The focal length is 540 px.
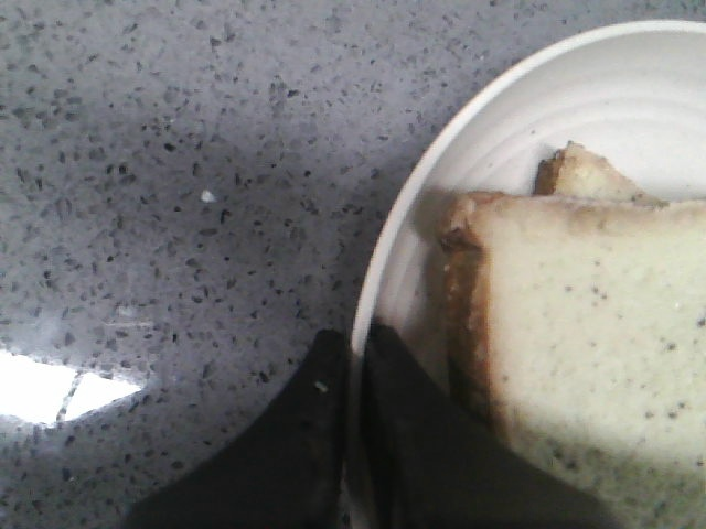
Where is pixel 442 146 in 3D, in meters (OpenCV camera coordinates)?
(0.021, -0.022, 0.129)

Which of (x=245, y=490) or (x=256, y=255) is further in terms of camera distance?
(x=256, y=255)

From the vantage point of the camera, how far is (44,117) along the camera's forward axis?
4.95 inches

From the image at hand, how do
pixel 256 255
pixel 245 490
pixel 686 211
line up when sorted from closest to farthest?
pixel 245 490 → pixel 686 211 → pixel 256 255

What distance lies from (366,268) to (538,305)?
0.160 feet

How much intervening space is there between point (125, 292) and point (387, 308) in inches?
2.44

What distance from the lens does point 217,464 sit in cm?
6.8

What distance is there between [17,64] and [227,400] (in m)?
0.092

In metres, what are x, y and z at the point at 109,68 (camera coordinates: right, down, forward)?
(-0.058, -0.041, 0.131)

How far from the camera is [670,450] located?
0.350ft

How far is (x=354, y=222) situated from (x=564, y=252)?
0.054m

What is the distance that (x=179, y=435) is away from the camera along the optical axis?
125 millimetres

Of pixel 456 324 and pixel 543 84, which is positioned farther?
pixel 543 84

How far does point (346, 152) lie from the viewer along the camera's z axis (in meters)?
0.143

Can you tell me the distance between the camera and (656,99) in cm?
15.9

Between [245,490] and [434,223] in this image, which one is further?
[434,223]

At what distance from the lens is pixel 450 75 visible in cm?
15.4

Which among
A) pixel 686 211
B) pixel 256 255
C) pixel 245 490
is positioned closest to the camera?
pixel 245 490

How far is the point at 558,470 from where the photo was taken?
0.343 ft

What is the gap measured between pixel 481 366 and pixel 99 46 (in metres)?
0.114

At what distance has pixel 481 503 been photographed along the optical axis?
61mm

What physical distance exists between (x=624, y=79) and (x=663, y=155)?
27mm

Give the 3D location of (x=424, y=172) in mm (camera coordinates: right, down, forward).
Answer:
(16, -16, 126)
